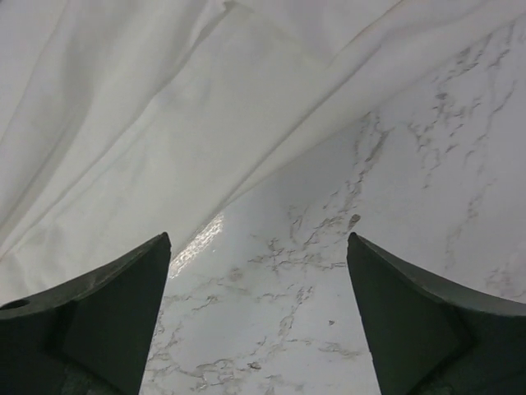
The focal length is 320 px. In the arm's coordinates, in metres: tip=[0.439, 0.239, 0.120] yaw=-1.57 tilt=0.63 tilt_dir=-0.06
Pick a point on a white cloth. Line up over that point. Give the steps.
White cloth: pixel (145, 109)
Where the gripper would land: (252, 193)
Offset right in the image ≈ -0.076 m
Offset up in the image ≈ 0.064 m
Image right, in the arm's axes = (cos(yaw), sin(yaw)) = (cos(-1.57), sin(-1.57)) = (0.001, -1.000)
Image up, in the arm's axes = (-sin(yaw), cos(yaw)) = (1.000, 0.001)
Move = offset right × image right + offset up × image up = -0.076 × (0.001, -1.000) + 0.064 × (1.000, 0.001) = (0.064, 0.076) m
Goal = tip + move = (0.439, 0.239) + (0.064, 0.076) = (0.503, 0.315) m
Distance to move = √(0.064² + 0.076²) = 0.099 m
Lined up before the move (within 0.02 m)? 0.099 ≥ 0.02, so no
